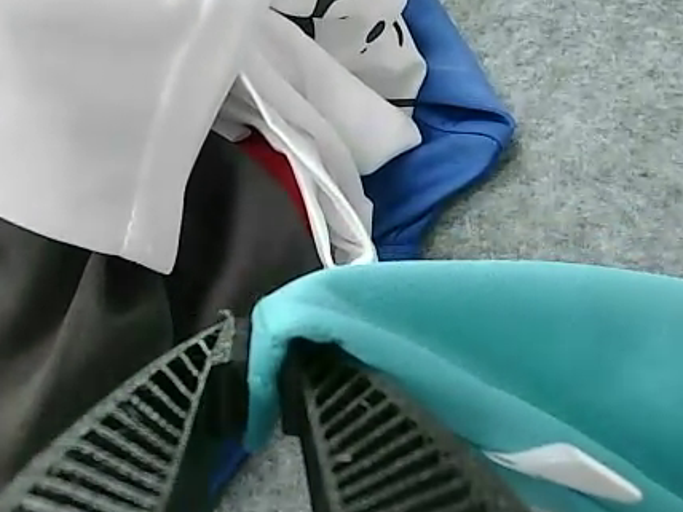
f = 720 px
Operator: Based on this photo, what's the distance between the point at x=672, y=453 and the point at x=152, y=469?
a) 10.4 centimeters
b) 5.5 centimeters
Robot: a) 10.4 centimeters
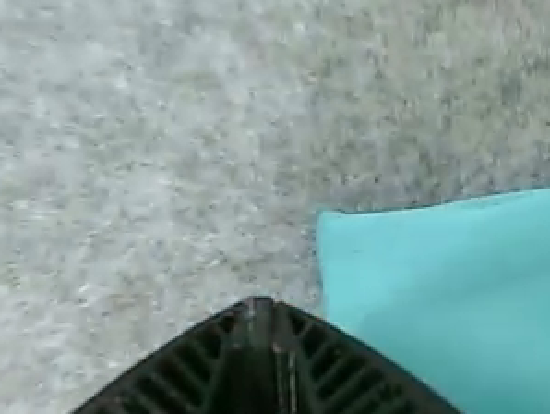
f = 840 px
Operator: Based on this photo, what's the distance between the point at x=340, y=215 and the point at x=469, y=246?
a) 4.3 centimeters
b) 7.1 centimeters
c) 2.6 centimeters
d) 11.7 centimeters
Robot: c) 2.6 centimeters
